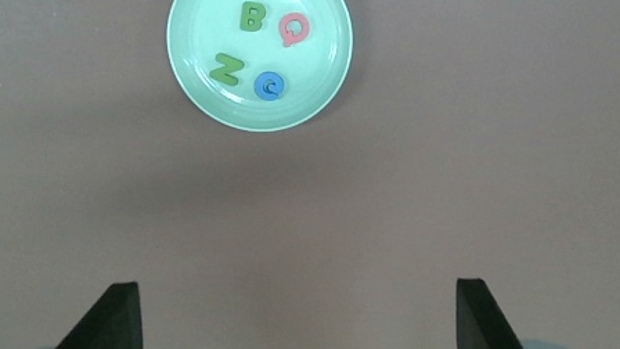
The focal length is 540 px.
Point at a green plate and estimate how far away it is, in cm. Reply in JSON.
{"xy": [258, 22], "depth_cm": 58.8}
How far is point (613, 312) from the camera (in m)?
0.652
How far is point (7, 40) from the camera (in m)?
0.600
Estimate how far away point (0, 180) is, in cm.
63.1
